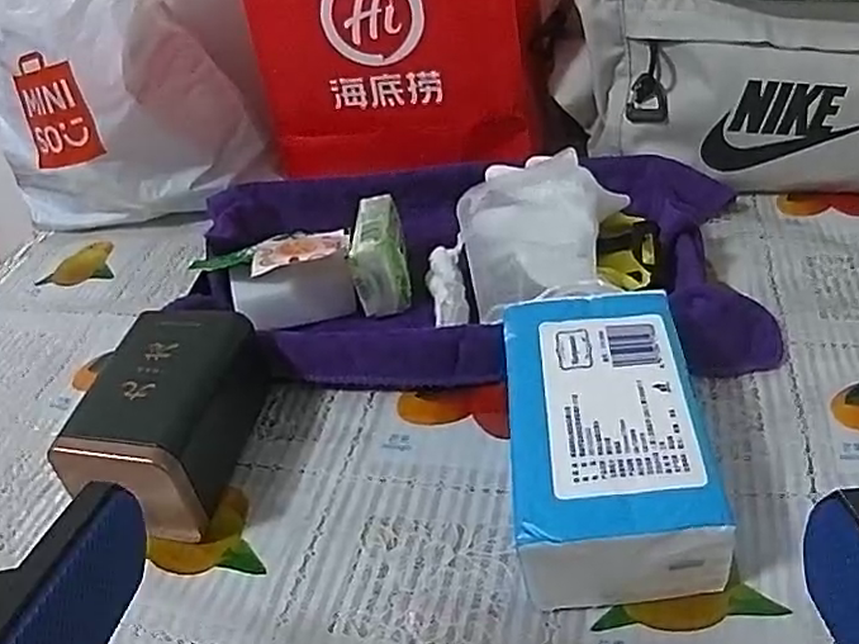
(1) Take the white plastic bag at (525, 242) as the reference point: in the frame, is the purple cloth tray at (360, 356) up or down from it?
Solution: down
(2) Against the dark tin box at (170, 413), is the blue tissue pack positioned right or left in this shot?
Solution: right
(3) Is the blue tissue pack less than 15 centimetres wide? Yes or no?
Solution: yes
